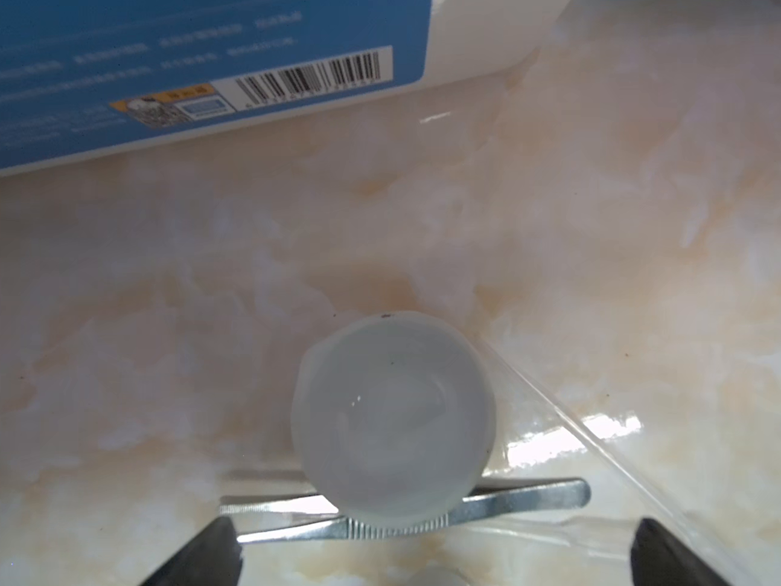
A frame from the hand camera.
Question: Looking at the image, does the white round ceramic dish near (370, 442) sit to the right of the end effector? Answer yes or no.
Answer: No.

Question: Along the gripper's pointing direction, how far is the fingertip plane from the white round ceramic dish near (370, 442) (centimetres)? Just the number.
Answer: 4.4

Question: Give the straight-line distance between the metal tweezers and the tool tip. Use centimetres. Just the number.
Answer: 6.7

